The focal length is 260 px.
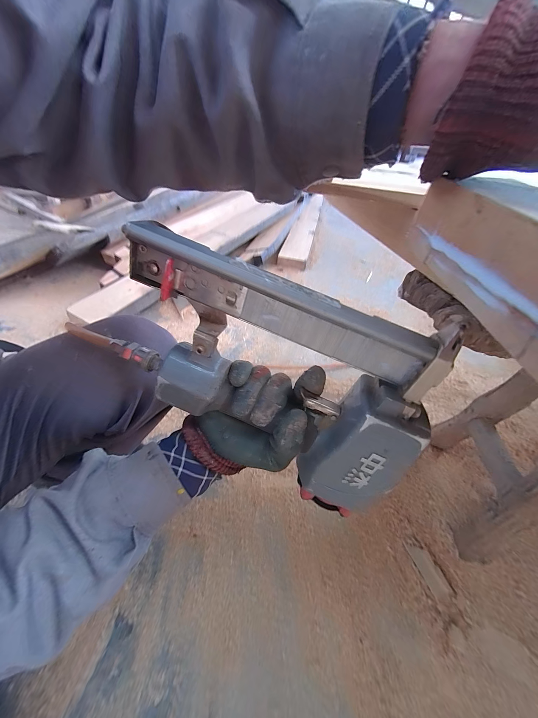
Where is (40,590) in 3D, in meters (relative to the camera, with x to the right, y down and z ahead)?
(-0.178, 0.180, 0.200)

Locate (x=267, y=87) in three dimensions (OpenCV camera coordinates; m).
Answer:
(-0.001, -0.175, 0.167)

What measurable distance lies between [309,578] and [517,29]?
0.683m

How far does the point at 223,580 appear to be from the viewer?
490 millimetres

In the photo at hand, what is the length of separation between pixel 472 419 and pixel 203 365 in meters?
0.592

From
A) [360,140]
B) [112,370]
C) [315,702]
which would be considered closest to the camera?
[360,140]

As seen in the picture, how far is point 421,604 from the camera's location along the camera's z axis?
0.478 metres

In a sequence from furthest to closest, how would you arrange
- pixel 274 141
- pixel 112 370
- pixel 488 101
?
pixel 112 370 > pixel 274 141 > pixel 488 101

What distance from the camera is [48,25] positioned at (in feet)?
0.521

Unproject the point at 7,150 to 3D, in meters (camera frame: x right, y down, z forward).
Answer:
(-0.207, -0.165, 0.204)

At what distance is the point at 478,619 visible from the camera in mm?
461

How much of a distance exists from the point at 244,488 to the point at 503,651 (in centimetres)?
52.6

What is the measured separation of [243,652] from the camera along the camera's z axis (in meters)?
0.426

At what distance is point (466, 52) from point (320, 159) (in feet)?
0.296

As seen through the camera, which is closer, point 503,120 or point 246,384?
point 503,120

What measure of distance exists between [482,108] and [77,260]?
5.211 feet

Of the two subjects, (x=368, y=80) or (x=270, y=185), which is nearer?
(x=368, y=80)

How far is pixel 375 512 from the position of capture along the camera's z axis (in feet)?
1.897

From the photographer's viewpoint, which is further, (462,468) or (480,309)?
(462,468)

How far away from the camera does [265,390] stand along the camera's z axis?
0.813 feet

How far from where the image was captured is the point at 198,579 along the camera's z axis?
0.487 metres

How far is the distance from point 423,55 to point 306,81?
0.064 meters

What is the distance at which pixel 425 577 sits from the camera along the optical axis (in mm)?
495
